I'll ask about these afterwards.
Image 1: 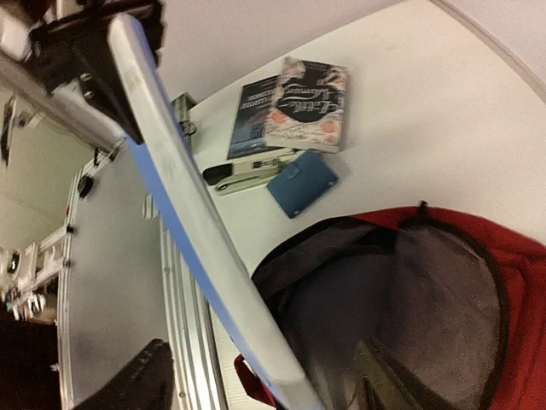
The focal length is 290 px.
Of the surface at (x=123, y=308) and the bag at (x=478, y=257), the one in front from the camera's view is the bag at (x=478, y=257).
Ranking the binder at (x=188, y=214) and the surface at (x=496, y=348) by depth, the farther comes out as the surface at (x=496, y=348).
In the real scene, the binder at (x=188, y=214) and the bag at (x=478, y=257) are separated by 0.330 metres, point to point.
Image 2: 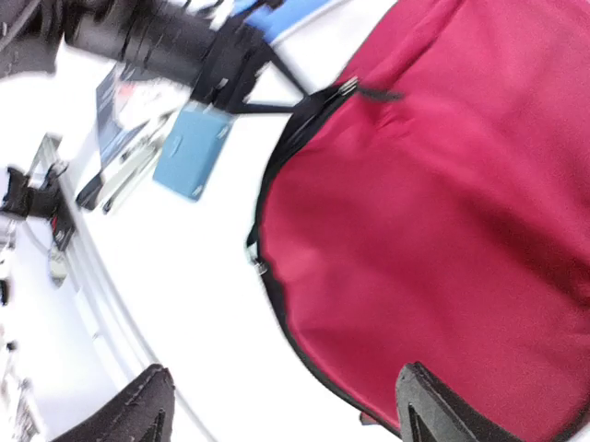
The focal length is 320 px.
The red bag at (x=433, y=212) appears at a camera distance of 0.220 metres.
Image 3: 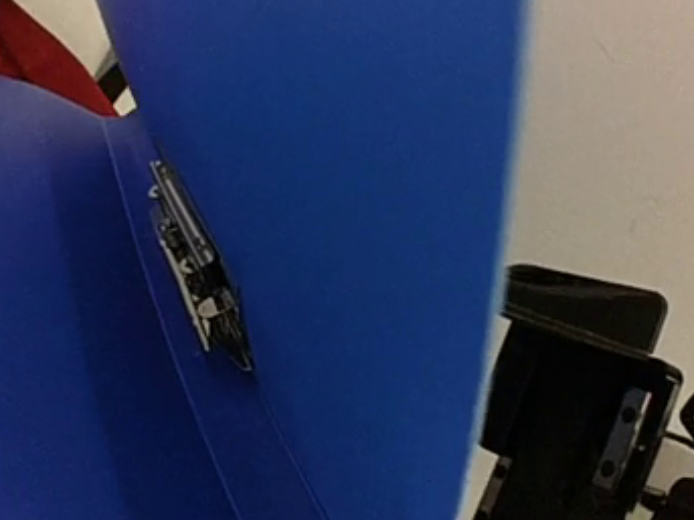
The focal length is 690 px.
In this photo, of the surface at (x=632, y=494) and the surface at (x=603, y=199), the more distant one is the surface at (x=603, y=199).
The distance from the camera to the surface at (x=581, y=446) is 0.216 metres.
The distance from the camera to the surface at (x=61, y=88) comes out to 0.380 metres.
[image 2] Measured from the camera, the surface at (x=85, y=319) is 0.417 metres away.
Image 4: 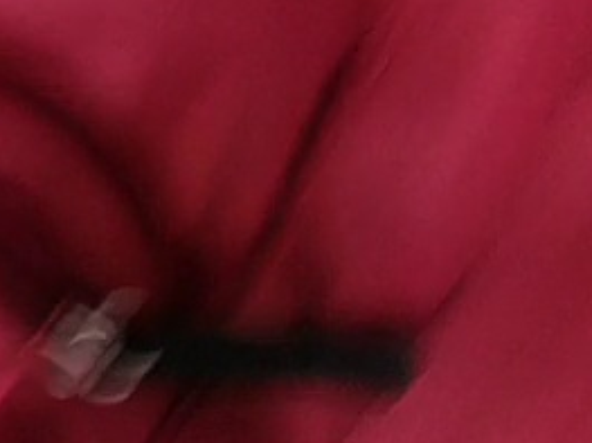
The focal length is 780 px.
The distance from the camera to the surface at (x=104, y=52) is 0.146 metres.
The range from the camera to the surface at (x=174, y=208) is 0.156 metres.
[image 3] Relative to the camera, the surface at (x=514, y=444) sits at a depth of 0.235 metres.
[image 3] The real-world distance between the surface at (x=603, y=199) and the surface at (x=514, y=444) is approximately 0.458 metres.
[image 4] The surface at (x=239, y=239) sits 0.159 metres from the camera.
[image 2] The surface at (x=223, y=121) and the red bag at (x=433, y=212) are 0.247 metres apart.
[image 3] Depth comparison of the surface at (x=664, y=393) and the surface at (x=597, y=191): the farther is the surface at (x=597, y=191).
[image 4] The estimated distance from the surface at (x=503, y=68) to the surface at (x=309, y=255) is 0.055 metres.
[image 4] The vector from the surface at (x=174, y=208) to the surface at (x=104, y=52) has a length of 0.034 metres.
